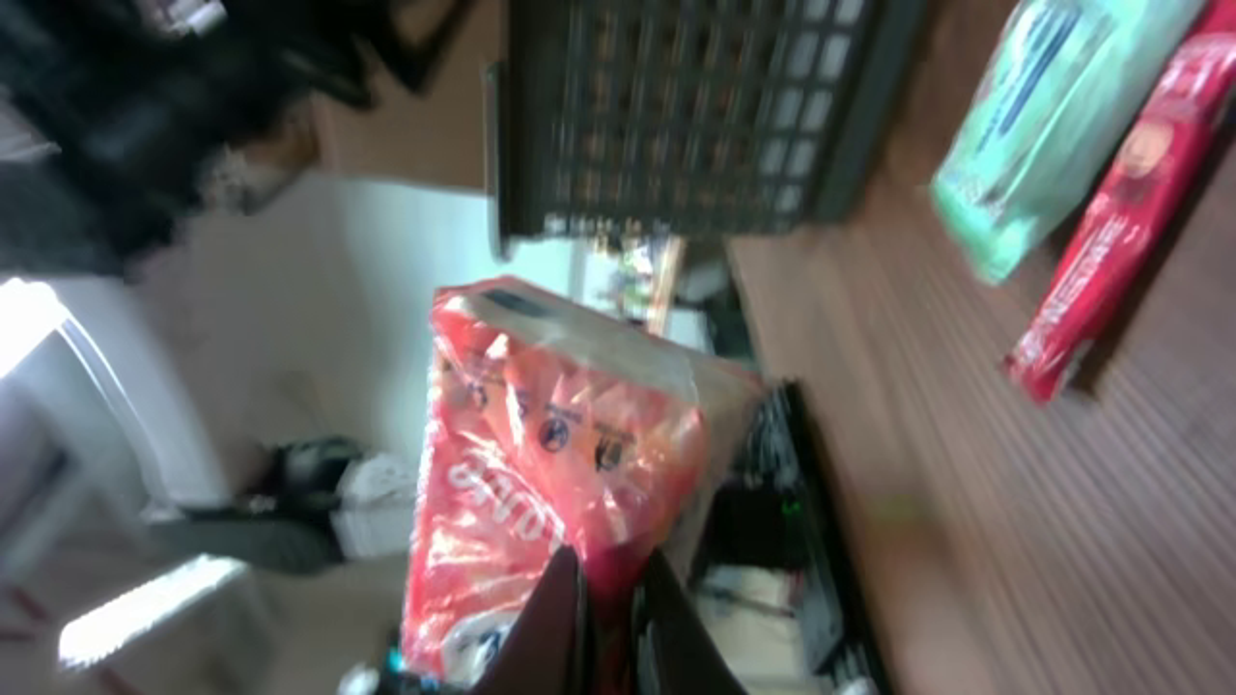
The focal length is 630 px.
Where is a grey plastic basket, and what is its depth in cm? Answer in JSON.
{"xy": [692, 109], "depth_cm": 43.9}
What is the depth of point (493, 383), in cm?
10.6
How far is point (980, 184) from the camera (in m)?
0.282
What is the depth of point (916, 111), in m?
0.410
